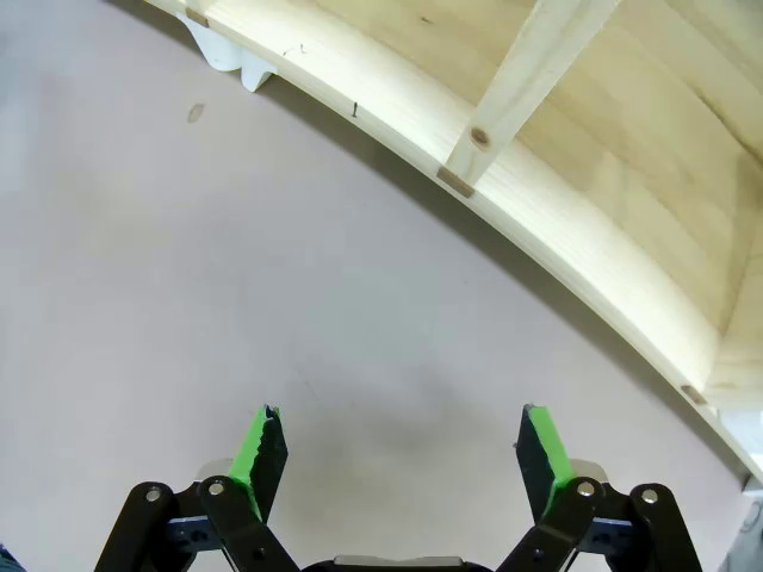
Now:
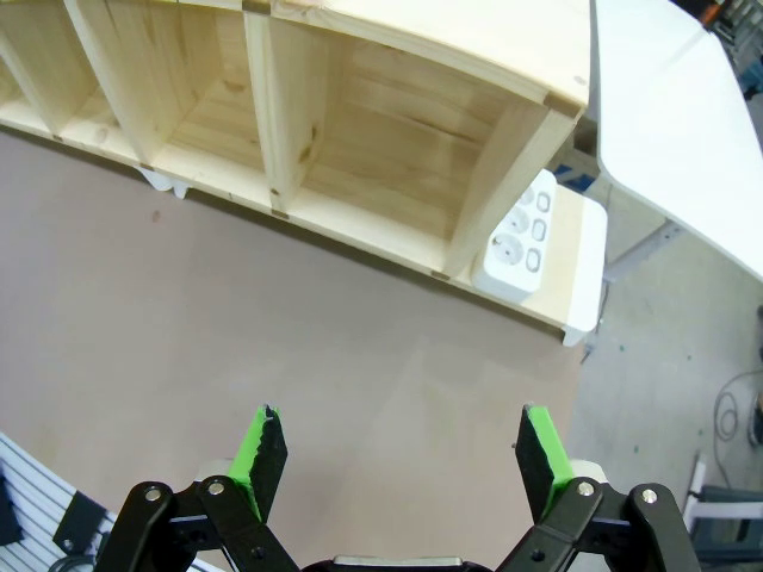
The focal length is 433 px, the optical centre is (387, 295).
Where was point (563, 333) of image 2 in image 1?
[748, 474]
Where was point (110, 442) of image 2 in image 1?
[47, 495]
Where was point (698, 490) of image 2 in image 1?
out of view
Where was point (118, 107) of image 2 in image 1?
out of view
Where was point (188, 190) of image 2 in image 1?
[268, 77]
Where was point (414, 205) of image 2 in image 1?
[690, 251]
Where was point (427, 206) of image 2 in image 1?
[706, 260]
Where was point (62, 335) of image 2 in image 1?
out of view
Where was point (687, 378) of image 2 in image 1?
hidden
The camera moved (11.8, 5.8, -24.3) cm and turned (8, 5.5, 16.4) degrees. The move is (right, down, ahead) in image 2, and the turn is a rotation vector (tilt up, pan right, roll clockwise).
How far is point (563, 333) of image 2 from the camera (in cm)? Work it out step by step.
Same point in image 1: (748, 474)
Lens distortion: too large to triangulate
Depth by eye ≈ 53.2 cm
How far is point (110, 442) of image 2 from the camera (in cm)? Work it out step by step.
Same point in image 1: (47, 495)
Lens distortion: too large to triangulate
Depth by eye ≈ 40.5 cm
